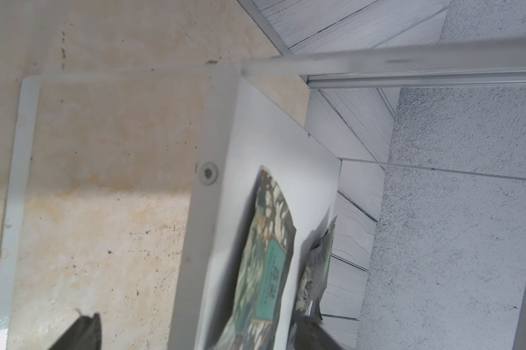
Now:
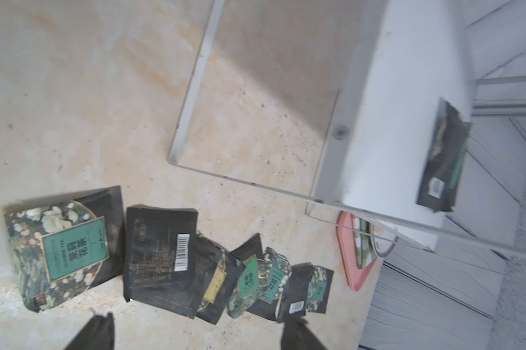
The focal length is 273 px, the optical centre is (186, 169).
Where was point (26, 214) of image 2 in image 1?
out of view
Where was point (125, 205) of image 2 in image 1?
out of view
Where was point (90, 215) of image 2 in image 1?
out of view
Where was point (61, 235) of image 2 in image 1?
out of view
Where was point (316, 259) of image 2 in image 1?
hidden
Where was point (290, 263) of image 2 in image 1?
hidden
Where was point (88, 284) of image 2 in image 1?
out of view
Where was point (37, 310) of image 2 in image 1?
out of view
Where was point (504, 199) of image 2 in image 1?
[374, 167]
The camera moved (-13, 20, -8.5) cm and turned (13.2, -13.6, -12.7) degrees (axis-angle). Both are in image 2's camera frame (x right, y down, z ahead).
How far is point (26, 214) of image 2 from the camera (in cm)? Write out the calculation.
In image 1: out of view, so can't triangulate
Depth by eye ≈ 20.1 cm
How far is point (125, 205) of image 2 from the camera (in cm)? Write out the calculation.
In image 1: out of view, so can't triangulate
Depth by eye ≈ 25.0 cm
